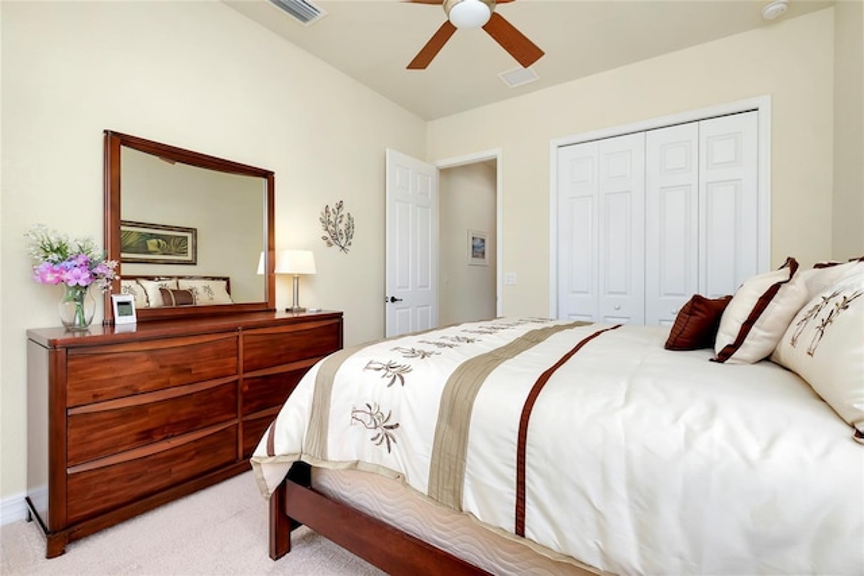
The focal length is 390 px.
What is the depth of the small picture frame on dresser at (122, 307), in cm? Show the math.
Endpoints: (124, 293), (124, 324)
Actual size ≈ 15.9 cm
Size in pixels = 324 - 293 = 31 px
Depth = focal length · actual size / size in pixels = 390 · 15.9 / 31 = 200.0 cm
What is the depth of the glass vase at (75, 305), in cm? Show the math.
Endpoints: (77, 286), (77, 331)
Actual size ≈ 20.6 cm
Size in pixels = 331 - 286 = 45 px
Depth = focal length · actual size / size in pixels = 390 · 20.6 / 45 = 178.5 cm
